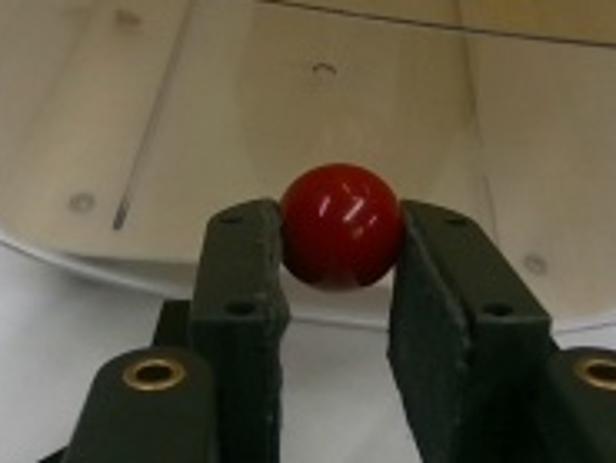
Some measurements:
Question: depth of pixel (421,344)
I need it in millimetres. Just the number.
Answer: 95

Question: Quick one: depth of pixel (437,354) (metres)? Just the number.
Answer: 0.087

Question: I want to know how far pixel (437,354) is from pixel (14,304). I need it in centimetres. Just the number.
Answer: 10.0

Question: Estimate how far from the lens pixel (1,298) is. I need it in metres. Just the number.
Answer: 0.151

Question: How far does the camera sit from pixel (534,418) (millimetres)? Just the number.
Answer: 79

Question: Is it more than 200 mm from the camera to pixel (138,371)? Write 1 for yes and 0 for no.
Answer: 0

